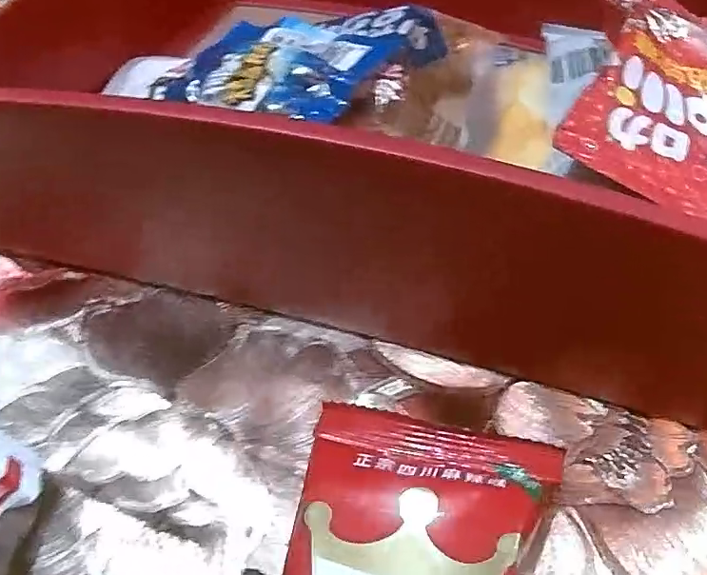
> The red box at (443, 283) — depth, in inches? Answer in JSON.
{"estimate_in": 6.7}
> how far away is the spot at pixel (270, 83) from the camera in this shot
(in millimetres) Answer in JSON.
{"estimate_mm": 217}
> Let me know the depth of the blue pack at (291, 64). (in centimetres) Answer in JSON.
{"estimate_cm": 22.1}
